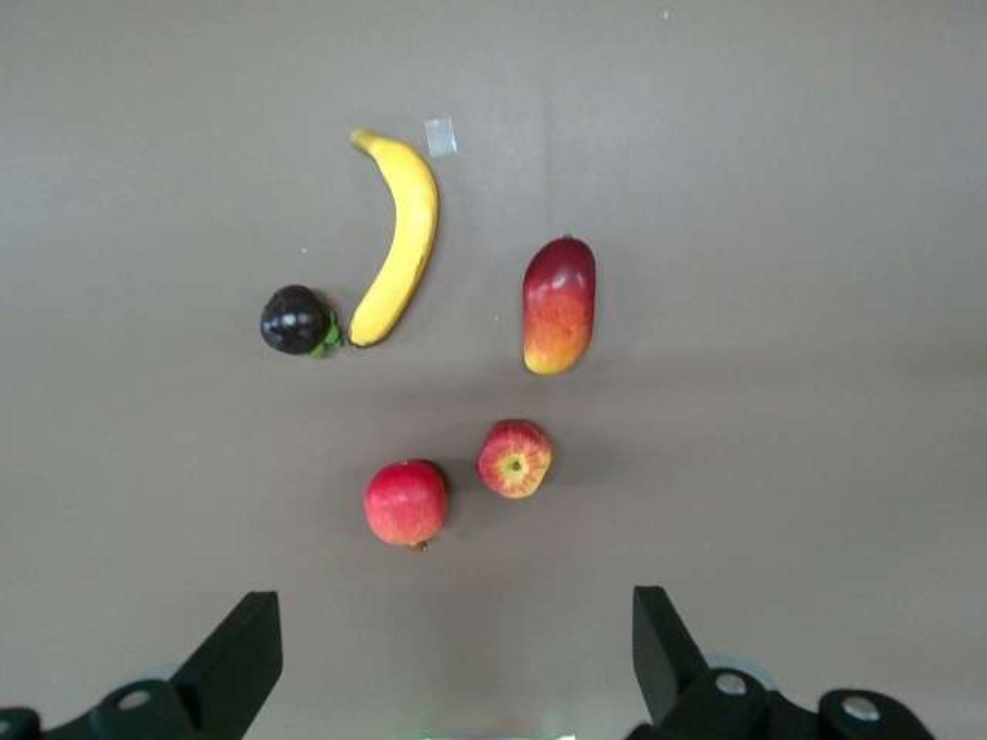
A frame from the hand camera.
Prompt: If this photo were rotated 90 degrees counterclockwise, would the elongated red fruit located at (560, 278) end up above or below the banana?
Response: above

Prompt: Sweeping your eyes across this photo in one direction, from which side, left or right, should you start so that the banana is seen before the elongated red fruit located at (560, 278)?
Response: left

